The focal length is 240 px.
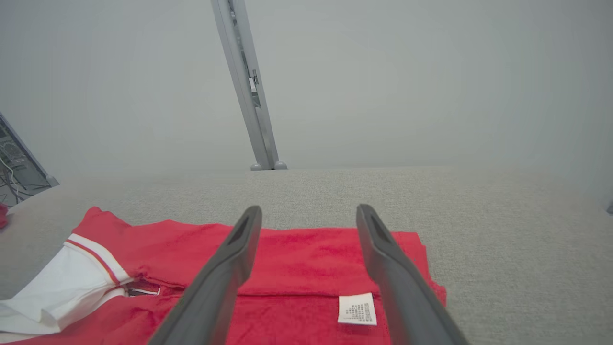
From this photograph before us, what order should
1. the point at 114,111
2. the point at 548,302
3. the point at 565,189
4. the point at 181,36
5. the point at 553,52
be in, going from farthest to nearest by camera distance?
1. the point at 114,111
2. the point at 181,36
3. the point at 553,52
4. the point at 565,189
5. the point at 548,302

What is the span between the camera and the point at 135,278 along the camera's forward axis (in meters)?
0.22

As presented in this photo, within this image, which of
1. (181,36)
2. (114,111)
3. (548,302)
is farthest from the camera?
(114,111)

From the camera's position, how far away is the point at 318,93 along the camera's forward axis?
2.058ft

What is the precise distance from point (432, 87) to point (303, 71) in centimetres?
31.8

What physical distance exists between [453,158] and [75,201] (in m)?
0.88

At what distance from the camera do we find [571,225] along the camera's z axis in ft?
0.82

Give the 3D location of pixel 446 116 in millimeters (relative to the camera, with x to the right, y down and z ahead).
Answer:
(353, -141, 591)

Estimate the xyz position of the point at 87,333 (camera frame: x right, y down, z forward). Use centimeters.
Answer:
(-17.9, 13.2, 18.4)

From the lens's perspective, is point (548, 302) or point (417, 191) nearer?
point (548, 302)

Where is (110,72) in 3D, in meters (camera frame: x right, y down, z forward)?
(-0.584, -0.300, 0.684)

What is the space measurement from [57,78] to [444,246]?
3.692 feet

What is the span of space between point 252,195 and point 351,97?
1.293 ft

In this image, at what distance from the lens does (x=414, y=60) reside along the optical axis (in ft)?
1.77

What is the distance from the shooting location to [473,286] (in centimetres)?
20.1

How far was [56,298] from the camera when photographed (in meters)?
0.20

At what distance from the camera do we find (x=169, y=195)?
40.2cm

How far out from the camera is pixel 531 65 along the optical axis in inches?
19.58

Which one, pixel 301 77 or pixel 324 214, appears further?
pixel 301 77

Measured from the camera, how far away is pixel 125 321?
18.3 cm

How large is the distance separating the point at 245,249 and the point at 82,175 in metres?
1.25

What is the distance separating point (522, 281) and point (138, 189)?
56.7 cm

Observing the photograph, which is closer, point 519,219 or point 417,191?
point 519,219
